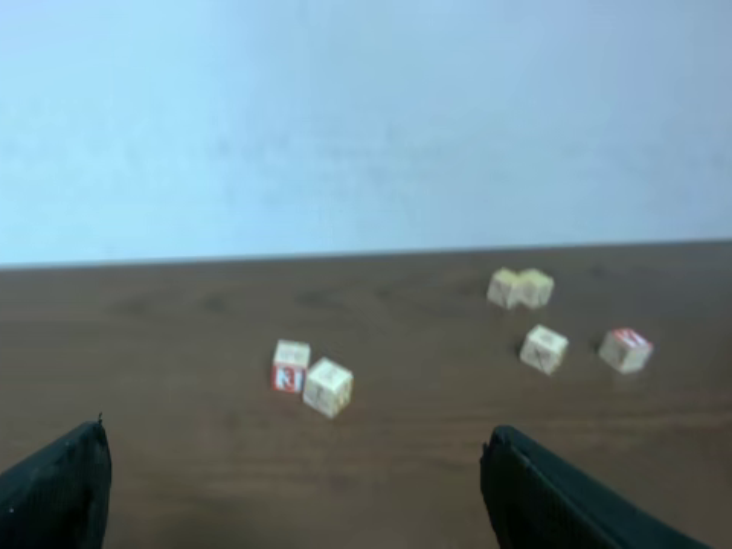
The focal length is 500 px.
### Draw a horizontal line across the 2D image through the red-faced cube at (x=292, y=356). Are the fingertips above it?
No

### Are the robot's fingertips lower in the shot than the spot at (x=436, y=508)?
No

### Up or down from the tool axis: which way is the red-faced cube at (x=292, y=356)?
Down

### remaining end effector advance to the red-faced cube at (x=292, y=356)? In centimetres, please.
29 centimetres

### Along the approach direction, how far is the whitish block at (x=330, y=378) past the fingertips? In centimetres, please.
26 centimetres

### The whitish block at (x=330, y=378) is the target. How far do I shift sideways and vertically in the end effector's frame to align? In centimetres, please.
Right by 3 centimetres and down by 19 centimetres

